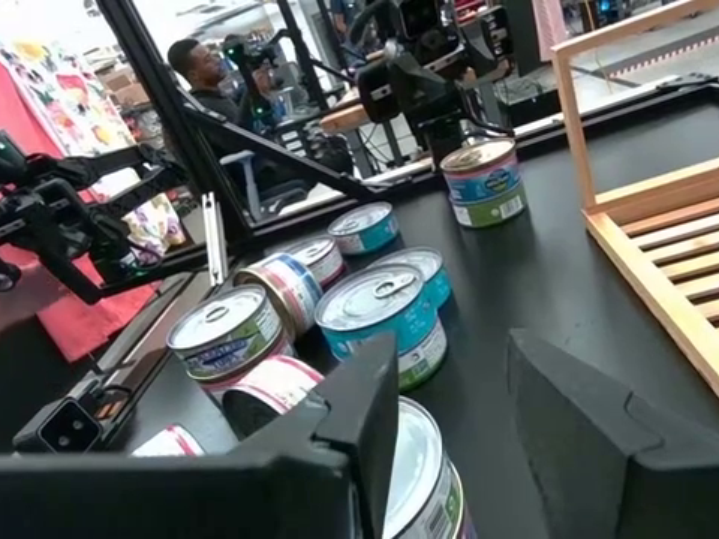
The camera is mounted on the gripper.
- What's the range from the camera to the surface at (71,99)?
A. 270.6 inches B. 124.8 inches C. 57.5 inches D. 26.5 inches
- B.
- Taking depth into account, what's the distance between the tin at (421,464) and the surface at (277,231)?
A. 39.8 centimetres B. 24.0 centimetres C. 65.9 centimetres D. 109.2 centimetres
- C.
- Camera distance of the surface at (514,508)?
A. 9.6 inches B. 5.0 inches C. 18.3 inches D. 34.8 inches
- A.
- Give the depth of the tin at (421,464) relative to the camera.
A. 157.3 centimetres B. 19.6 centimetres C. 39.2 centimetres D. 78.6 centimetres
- B.
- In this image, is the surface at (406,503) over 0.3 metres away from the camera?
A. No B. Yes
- A.
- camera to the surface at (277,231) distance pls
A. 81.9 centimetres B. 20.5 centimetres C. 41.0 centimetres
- A.
